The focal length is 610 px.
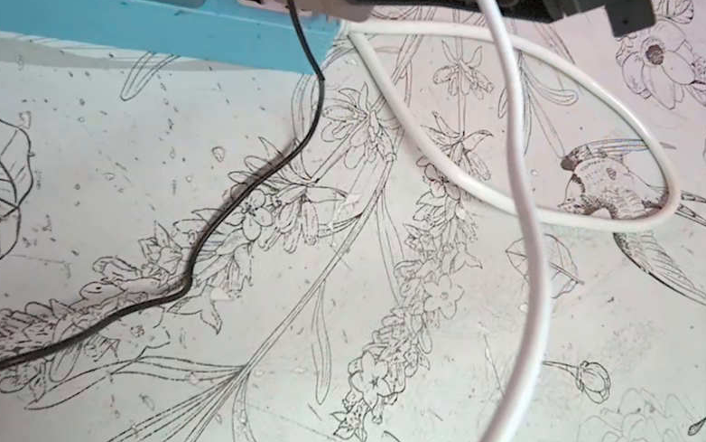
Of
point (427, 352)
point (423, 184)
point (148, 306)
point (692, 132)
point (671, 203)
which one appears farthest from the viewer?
point (692, 132)

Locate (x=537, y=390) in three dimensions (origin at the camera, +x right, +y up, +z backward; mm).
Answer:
(90, -76, -289)

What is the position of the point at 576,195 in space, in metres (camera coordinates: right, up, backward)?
(0.131, 0.014, -0.342)

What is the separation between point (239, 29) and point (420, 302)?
0.138 metres

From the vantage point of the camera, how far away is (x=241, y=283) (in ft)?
0.841

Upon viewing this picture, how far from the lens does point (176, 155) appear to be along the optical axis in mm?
264

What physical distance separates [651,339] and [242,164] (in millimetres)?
237

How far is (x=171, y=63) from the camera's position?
277 mm

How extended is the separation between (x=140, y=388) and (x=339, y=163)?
0.121m

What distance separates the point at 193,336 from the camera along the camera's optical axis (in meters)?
0.244

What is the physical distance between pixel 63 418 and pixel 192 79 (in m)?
0.134

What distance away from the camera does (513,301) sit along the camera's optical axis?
0.301 m

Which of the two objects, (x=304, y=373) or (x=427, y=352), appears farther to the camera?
(x=427, y=352)

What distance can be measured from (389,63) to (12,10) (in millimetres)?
166

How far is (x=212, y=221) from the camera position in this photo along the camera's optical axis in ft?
0.853

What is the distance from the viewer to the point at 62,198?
244mm

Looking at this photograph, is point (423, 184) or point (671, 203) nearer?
point (423, 184)

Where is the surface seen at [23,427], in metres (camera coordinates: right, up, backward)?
(-0.104, -0.061, -0.217)

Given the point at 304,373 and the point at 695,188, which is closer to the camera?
the point at 304,373

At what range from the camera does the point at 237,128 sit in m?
0.279

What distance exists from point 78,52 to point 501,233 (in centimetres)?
20.8

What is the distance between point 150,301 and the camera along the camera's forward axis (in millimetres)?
242

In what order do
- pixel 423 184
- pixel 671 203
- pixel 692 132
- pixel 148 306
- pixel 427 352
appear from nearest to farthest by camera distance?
pixel 148 306, pixel 427 352, pixel 423 184, pixel 671 203, pixel 692 132
